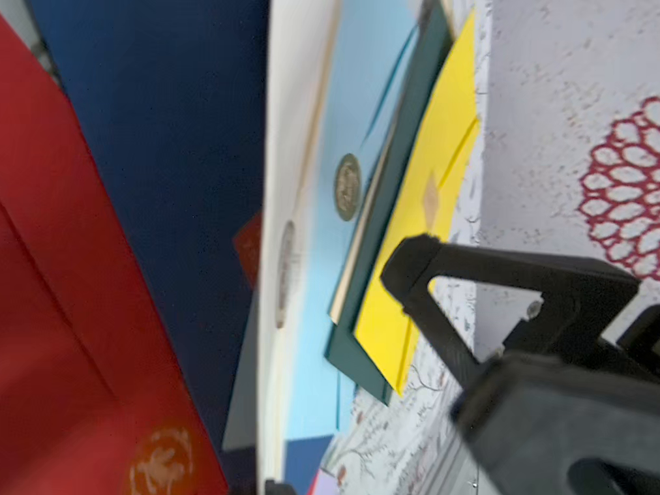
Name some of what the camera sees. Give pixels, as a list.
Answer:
- cream envelope [299, 42]

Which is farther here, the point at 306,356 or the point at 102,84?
the point at 306,356

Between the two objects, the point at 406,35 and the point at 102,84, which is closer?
the point at 102,84

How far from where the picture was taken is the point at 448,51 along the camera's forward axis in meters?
0.299

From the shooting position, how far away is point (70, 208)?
3.27 inches

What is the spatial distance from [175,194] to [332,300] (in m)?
0.099

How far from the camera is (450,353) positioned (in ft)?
0.477

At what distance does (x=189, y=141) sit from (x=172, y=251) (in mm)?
26

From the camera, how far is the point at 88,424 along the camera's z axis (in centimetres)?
9.1

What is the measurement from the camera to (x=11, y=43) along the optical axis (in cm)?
7.2

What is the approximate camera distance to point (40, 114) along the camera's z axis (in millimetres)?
77

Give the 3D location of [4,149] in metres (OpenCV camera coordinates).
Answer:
(-0.059, -0.017, 0.073)

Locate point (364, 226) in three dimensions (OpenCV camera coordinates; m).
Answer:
(0.014, -0.009, 0.210)

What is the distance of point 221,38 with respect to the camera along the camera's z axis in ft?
0.372

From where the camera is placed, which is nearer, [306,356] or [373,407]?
[306,356]

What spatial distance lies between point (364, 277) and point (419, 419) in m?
0.158

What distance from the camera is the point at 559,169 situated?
1.509ft

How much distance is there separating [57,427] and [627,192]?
489 millimetres
